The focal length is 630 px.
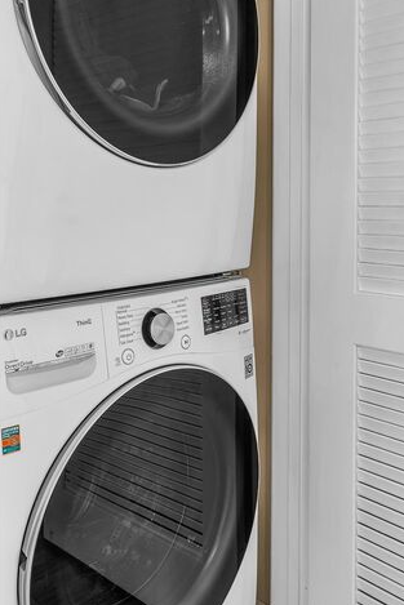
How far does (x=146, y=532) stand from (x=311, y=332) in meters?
0.55

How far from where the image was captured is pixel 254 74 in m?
1.30

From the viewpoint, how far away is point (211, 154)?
120cm

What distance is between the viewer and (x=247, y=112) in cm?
128

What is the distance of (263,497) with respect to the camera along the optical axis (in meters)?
1.60

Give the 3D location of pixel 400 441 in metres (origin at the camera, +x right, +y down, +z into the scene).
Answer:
(0.40, 0.28, 1.28)

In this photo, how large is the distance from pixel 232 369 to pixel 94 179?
523 millimetres

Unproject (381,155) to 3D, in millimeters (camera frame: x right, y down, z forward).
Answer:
(360, -296, 1248)

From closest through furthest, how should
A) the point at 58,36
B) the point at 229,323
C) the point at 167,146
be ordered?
the point at 58,36 → the point at 167,146 → the point at 229,323

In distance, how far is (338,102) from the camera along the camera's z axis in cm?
130

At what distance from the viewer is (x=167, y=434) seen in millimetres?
1193

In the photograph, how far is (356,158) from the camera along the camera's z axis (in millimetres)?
1289

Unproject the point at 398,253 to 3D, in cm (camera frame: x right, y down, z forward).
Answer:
(39, -10, 124)

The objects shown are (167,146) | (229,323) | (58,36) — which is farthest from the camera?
(229,323)

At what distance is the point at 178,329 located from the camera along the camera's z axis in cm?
119

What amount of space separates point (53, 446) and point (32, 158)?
17.5 inches

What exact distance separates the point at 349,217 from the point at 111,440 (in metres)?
0.66

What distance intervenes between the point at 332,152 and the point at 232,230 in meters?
0.28

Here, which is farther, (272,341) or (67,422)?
(272,341)

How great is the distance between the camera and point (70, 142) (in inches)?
37.0

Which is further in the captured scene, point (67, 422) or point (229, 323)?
point (229, 323)

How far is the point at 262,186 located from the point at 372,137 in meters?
0.34

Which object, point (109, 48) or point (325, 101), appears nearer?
point (109, 48)
